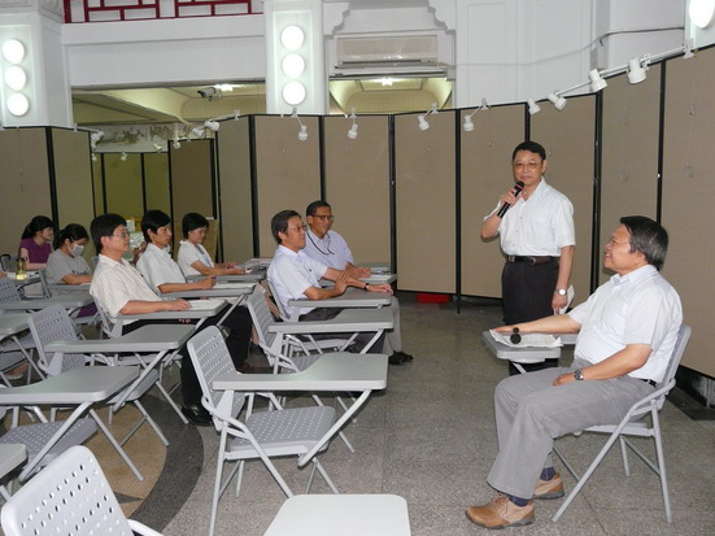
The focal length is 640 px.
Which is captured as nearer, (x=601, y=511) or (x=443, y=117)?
(x=601, y=511)

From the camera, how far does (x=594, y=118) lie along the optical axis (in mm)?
5533

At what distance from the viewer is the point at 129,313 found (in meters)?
3.54

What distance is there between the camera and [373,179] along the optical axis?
717 centimetres

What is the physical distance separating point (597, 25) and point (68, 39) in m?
6.66

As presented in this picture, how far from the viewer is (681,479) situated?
116 inches

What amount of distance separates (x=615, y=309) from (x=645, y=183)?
224cm

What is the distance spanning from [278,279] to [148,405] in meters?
1.23

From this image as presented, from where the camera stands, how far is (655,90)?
4231 millimetres

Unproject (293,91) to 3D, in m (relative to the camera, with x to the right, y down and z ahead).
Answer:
(-0.79, -2.18, 7.96)

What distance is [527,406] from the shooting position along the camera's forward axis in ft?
7.93

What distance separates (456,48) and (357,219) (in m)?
2.58

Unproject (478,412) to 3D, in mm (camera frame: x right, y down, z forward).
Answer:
(734, 877, 3927)

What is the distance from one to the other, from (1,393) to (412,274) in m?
5.35

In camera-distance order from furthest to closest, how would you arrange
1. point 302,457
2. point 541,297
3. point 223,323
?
point 223,323 → point 541,297 → point 302,457

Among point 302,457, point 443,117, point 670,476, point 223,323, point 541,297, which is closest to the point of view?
point 302,457

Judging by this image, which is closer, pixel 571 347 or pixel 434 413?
pixel 434 413

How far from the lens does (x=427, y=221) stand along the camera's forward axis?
703 centimetres

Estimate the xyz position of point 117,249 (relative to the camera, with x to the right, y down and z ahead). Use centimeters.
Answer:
(-140, -11, 376)

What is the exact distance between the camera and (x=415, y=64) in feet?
26.8

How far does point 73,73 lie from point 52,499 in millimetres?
8678

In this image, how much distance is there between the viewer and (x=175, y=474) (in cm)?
314

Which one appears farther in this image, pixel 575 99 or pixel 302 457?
pixel 575 99
